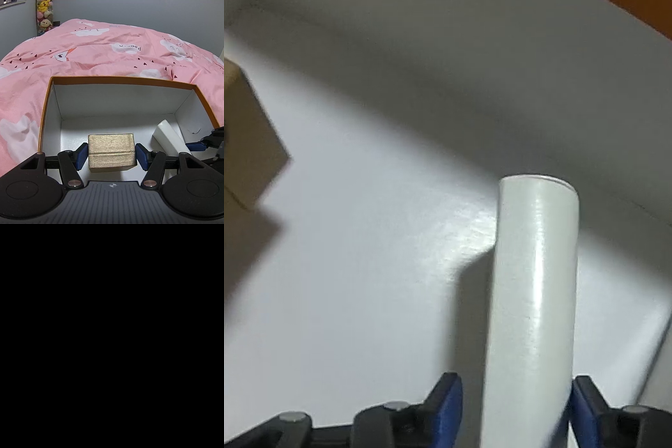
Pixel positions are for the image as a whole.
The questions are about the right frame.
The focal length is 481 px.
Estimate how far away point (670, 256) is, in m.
0.237
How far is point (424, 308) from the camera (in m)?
0.202
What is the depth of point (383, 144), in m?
0.216
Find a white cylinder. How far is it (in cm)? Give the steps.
Position in the image: (535, 327)
Edge pixels: (486, 338), (574, 344)
Apparent span = sqrt((574 - 486)^2 + (344 - 338)^2) = 88 px
True span: about 2.4 cm
Depth = focal length * true span / apparent span = 481 * 2.4 / 88 = 13.1 cm
